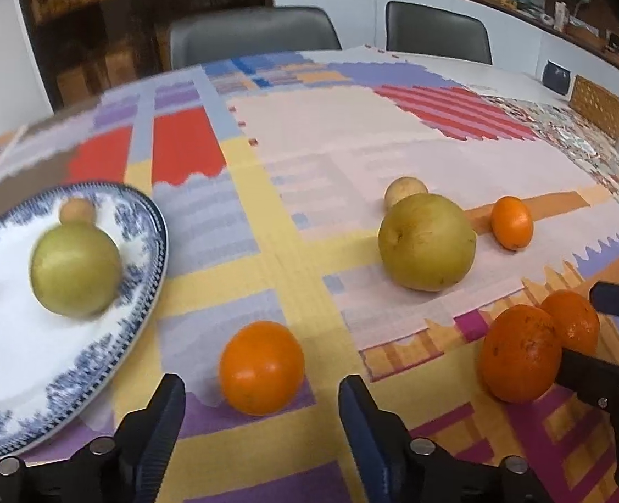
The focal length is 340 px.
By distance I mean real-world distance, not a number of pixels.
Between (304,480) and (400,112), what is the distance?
365 mm

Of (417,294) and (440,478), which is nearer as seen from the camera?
(440,478)

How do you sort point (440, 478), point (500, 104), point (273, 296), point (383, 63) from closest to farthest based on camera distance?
point (440, 478) < point (273, 296) < point (500, 104) < point (383, 63)

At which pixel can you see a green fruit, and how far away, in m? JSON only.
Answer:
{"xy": [76, 272], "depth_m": 0.124}

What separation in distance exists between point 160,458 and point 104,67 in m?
1.390

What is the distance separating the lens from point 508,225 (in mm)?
186

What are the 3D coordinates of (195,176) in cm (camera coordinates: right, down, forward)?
(-8.6, -6.0, 24.6)

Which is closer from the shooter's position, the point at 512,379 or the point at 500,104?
the point at 512,379

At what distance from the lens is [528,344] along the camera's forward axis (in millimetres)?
108

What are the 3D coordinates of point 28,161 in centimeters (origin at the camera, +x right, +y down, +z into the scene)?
(-34.9, -13.2, 31.1)

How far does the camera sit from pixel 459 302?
0.166 m

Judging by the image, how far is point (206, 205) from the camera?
218 mm

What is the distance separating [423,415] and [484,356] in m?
0.036

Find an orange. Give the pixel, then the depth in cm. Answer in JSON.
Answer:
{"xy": [261, 368], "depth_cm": 11.0}

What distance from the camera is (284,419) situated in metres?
0.121

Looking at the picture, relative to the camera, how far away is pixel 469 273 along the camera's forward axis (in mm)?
181

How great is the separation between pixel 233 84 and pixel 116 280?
38.3 centimetres

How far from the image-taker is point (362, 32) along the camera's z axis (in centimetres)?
107.5

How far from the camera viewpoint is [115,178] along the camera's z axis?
25.2 centimetres
